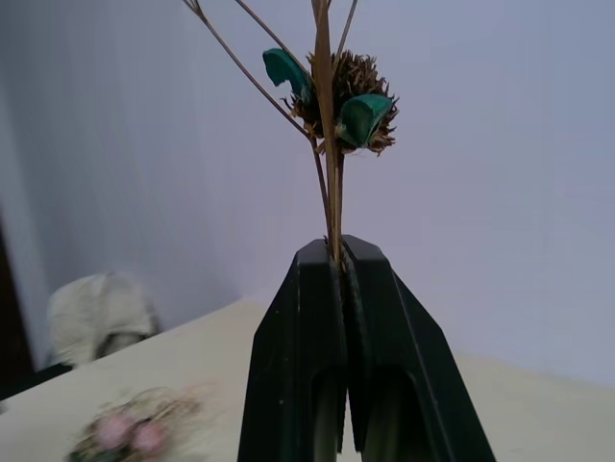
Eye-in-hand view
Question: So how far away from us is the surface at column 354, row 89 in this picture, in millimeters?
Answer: 97 mm

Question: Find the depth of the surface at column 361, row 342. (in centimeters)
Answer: 6.3 cm

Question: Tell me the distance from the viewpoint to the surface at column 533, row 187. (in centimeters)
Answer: 52.2 cm

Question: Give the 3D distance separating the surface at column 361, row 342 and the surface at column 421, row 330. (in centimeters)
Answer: 1.1 cm

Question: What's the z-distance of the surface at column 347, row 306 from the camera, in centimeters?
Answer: 7.4 cm

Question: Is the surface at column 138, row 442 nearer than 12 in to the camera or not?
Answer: no

